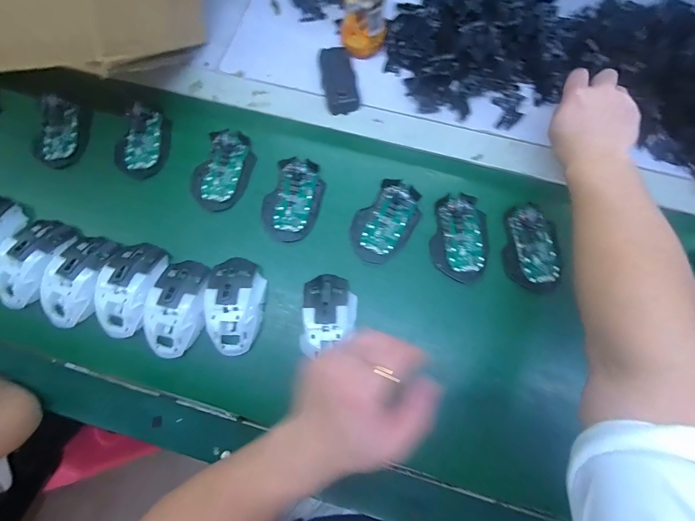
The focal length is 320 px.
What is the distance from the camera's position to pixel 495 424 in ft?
1.636

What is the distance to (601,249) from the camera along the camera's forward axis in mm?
287

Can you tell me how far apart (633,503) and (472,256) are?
268mm

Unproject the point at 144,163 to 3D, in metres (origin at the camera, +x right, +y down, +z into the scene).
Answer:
(-0.287, -0.137, 0.450)

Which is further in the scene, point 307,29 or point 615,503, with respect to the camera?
point 307,29

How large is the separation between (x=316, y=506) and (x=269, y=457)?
21.7cm

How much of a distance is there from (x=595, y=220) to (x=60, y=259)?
0.598m

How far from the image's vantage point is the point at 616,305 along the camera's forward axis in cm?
26.1

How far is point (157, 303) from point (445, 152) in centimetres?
42.9

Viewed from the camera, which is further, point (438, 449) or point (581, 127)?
point (438, 449)

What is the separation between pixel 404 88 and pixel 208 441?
545 mm

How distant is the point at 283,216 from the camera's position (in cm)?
42.9

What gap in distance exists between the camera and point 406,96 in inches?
18.73

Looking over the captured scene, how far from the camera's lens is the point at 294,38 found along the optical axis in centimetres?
51.6

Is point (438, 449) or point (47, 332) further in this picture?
point (438, 449)

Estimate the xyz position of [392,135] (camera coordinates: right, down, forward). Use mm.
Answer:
(66, -180, 461)

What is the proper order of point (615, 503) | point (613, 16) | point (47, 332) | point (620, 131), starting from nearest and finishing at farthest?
point (615, 503) → point (620, 131) → point (47, 332) → point (613, 16)

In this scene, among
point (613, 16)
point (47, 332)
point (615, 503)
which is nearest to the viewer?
point (615, 503)

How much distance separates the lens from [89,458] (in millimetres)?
601

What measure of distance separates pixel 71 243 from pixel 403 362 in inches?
17.42

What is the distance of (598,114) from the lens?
0.348m

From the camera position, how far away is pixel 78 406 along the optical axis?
385mm

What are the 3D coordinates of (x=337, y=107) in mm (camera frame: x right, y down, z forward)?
(-14, -221, 460)
